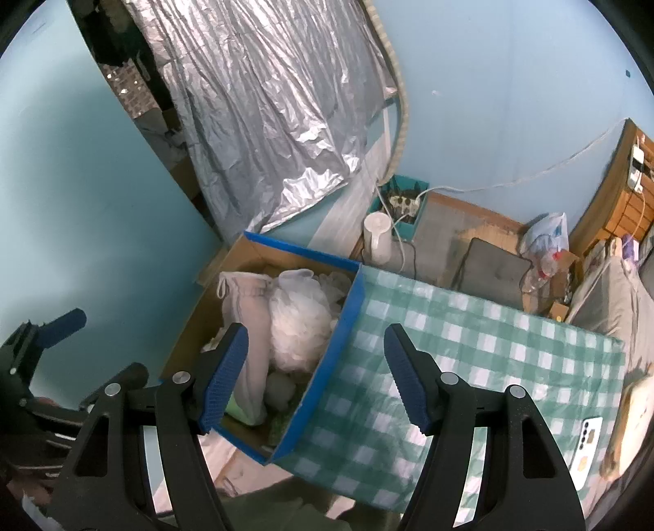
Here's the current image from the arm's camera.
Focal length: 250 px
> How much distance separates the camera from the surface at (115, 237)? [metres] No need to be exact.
About 0.32 metres
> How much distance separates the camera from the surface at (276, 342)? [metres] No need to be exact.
About 0.32 metres
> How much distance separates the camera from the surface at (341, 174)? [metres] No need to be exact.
About 0.61 metres
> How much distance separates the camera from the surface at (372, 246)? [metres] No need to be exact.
About 1.09 metres
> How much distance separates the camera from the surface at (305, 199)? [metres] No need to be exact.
About 0.61 metres
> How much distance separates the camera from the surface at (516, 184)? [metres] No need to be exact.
About 0.93 metres
